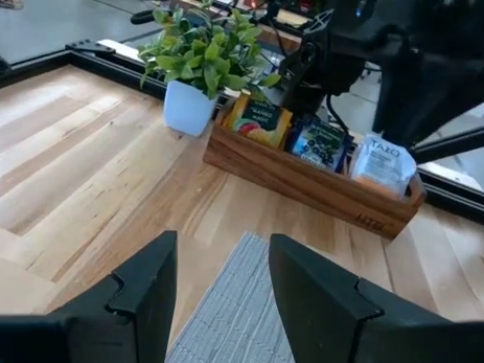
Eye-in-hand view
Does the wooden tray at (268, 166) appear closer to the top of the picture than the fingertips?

yes

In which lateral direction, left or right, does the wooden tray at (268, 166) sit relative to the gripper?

right

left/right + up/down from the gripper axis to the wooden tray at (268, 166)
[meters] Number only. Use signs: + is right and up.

(0.068, -0.053)

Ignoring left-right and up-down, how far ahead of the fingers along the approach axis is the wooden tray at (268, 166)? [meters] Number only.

0.284

